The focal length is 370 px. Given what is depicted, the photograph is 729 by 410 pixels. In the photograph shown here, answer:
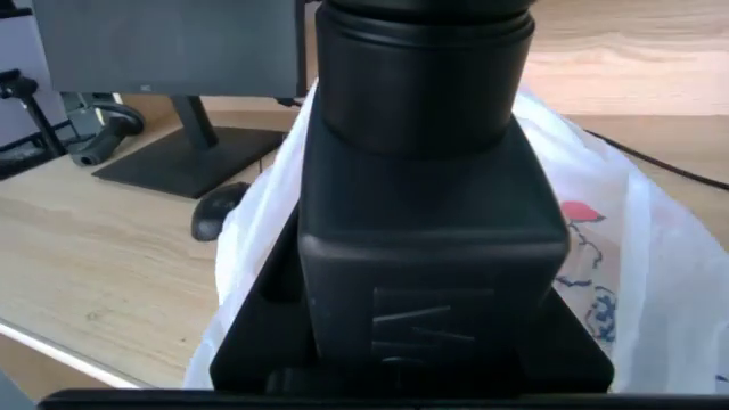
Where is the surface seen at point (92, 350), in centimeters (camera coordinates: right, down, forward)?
(-21.4, 11.5, 28.7)

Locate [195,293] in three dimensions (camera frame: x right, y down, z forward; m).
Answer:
(-0.150, 0.079, 0.326)

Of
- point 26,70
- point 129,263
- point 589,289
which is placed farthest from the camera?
point 26,70

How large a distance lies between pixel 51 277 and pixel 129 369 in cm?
19.7

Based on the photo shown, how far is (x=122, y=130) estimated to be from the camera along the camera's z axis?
25.38 inches

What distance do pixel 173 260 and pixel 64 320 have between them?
0.098 m

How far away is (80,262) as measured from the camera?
39.2 centimetres

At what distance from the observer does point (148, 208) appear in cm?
45.6

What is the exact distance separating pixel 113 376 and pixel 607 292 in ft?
1.188

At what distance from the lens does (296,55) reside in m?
0.397

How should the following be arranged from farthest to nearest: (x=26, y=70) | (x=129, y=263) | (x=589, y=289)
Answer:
(x=26, y=70) → (x=129, y=263) → (x=589, y=289)

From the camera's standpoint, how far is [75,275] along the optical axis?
376 mm

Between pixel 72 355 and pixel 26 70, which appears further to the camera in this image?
pixel 26 70

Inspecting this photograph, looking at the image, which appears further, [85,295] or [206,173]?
[206,173]

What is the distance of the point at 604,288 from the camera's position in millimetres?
262

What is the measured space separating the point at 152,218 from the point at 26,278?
13.2 centimetres

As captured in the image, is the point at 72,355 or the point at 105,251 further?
the point at 105,251

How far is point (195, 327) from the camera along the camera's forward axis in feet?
0.954

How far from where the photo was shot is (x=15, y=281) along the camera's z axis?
384 millimetres

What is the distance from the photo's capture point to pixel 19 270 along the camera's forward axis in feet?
1.315

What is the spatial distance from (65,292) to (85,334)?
0.270ft

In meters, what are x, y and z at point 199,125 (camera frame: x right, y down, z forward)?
(-0.239, -0.114, 0.532)

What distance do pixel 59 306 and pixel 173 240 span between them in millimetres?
111
